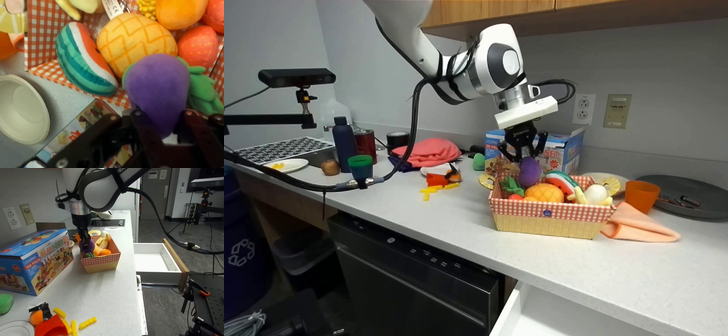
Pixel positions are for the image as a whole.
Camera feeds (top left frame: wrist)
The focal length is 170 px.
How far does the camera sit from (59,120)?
0.373m

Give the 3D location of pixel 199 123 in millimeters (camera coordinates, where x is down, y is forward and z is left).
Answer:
(25, 106, -56)

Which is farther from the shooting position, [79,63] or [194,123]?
[79,63]

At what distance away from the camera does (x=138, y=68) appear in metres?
0.139

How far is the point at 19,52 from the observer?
0.352m

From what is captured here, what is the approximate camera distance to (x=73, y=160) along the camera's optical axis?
0.085m

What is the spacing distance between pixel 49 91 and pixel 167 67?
286 mm

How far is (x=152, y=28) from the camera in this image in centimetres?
19.0

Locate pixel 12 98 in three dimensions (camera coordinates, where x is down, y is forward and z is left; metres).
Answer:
(0.031, 0.395, 0.221)

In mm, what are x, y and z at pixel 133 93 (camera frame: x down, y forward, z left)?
(8, 140, -18)

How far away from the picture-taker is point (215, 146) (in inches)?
3.27

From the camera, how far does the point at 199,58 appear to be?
0.655 feet

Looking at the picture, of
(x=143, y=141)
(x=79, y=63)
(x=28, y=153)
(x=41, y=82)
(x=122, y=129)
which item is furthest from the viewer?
(x=28, y=153)

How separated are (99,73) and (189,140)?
12.2cm

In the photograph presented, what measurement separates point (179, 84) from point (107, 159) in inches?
3.00

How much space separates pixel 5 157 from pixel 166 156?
51.6cm

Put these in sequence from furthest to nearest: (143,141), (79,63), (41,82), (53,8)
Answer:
1. (41,82)
2. (53,8)
3. (79,63)
4. (143,141)

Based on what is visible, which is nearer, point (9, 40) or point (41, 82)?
point (9, 40)

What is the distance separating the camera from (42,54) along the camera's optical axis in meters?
0.244

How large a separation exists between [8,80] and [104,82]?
0.786 ft

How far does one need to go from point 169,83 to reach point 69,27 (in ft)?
0.461

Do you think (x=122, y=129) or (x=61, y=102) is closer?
(x=122, y=129)

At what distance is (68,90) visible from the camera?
13.49 inches
